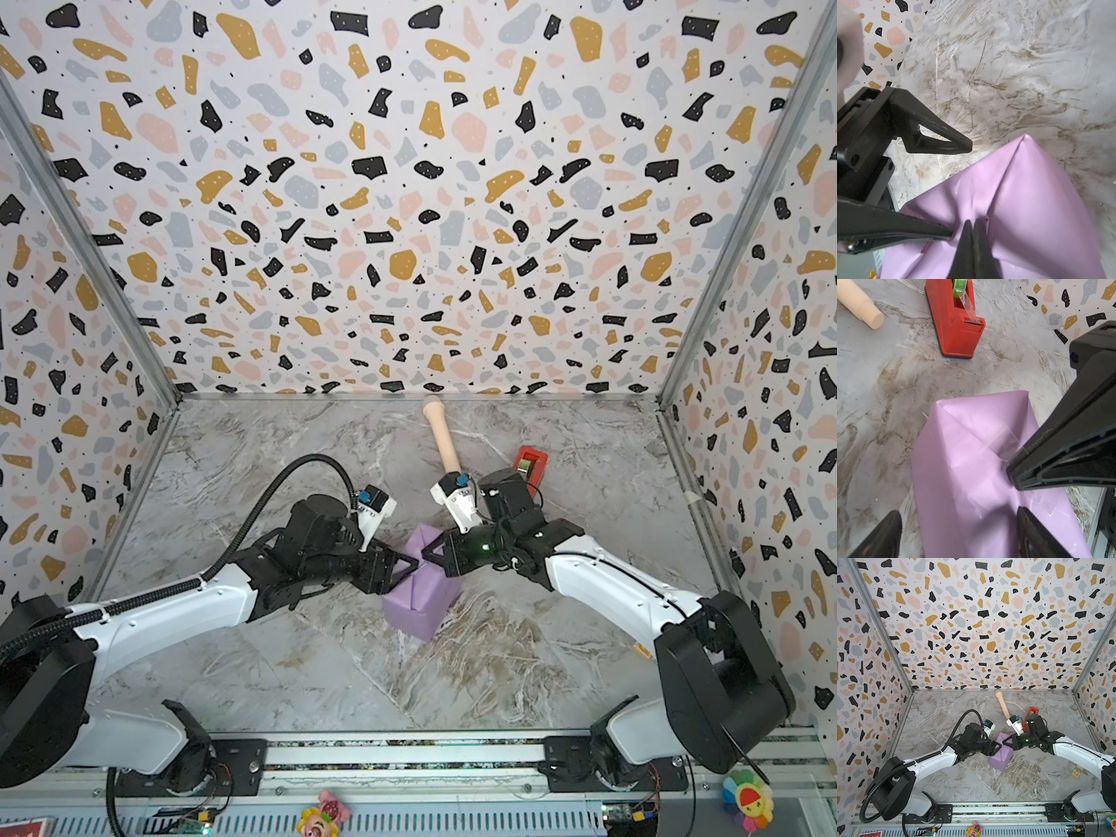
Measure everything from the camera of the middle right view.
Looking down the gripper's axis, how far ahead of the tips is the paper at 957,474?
7 mm
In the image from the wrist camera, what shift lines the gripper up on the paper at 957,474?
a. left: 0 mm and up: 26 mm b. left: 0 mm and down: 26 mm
a
